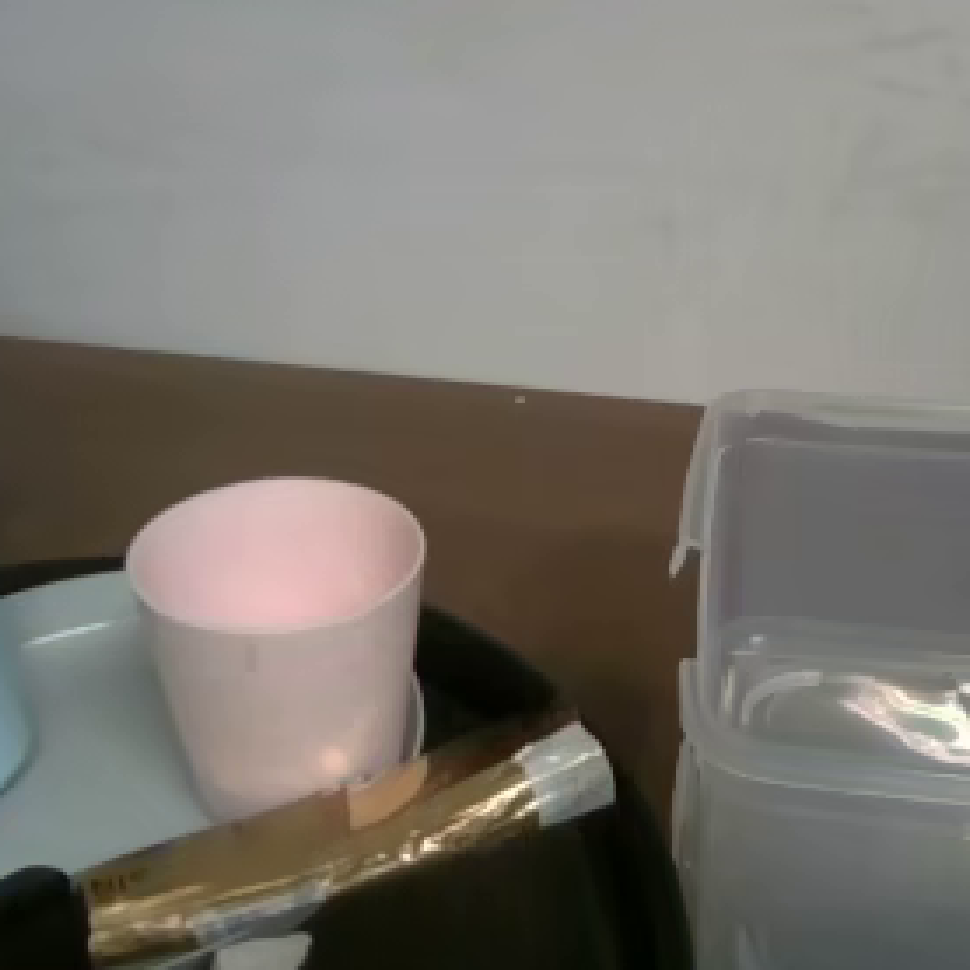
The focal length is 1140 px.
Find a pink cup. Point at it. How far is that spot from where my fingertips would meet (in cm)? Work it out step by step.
Where the fingertips would meet: pixel (621, 933), depth ≈ 9.5 cm
Pink cup: pixel (278, 565), depth ≈ 33.3 cm
Forward = object depth - fingertip depth = 33.3 - 9.5 = 23.8 cm
Right of the fingertips ≈ -10.1 cm
Down from the fingertips ≈ -2.0 cm
Distance = √(forward² + right² + down²) = √(23.8² + (-10.1)² + (-2.0)²) = 25.9 cm
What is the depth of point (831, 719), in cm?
38.8
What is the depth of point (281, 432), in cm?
57.9
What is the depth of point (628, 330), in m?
0.62
